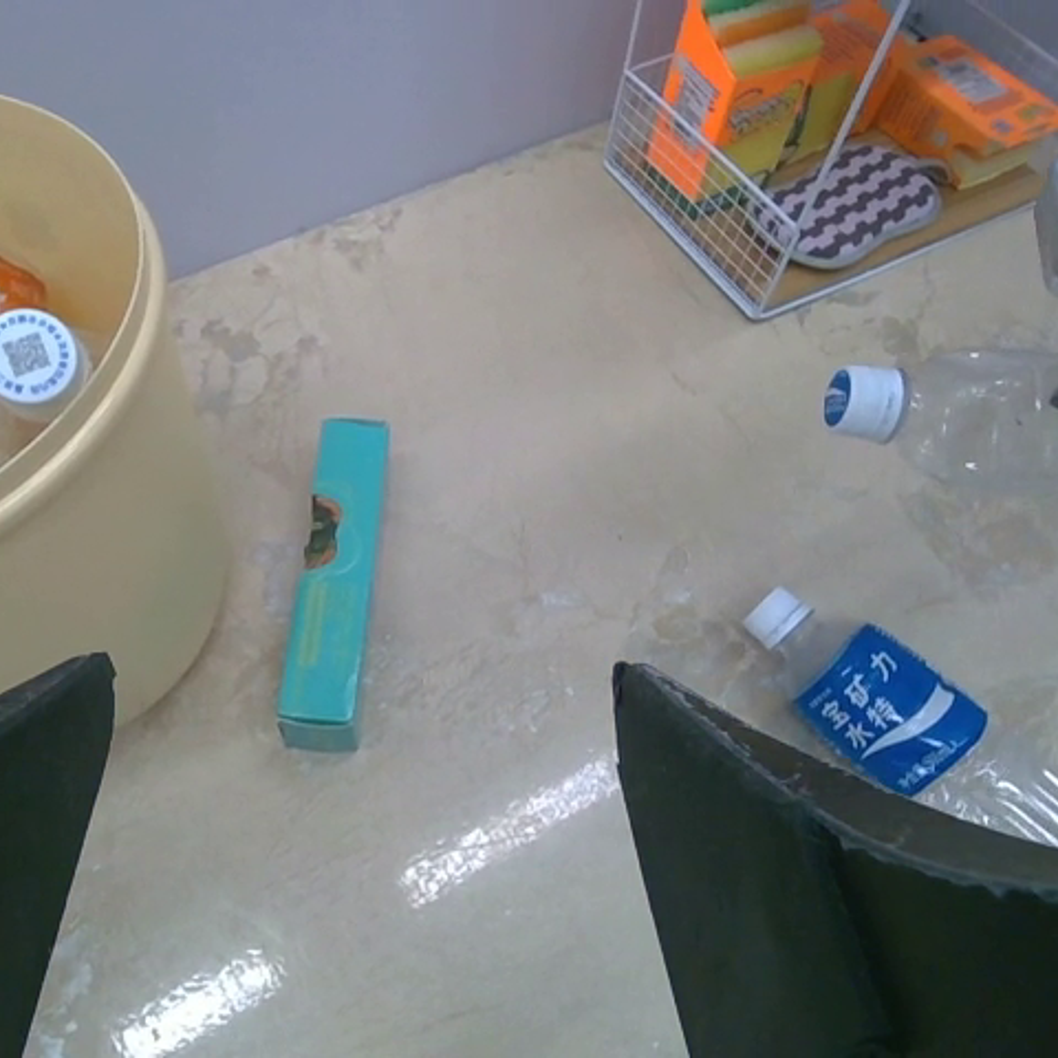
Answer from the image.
Q1. Turning the photo upside down by flipping it top to bottom, on which side would the pale yellow plastic bin at [91, 545] appear, right or left?
A1. Left.

Q2. With pixel x increasing to the right, is the image centre's x minus the bottle at [997, 419]'s x-coordinate negative or positive?
A2. Negative.

